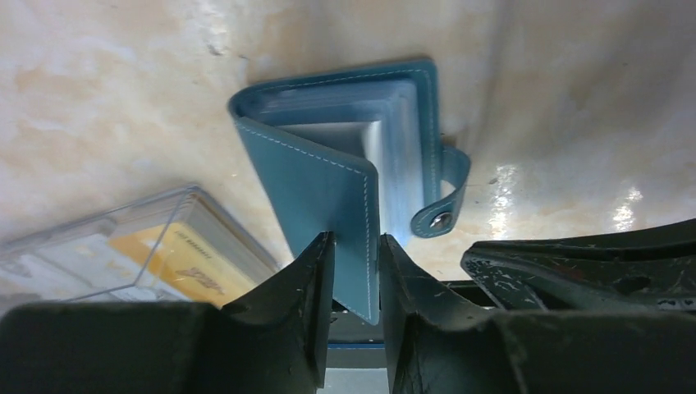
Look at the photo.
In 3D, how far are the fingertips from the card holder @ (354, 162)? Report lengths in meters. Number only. 0.05
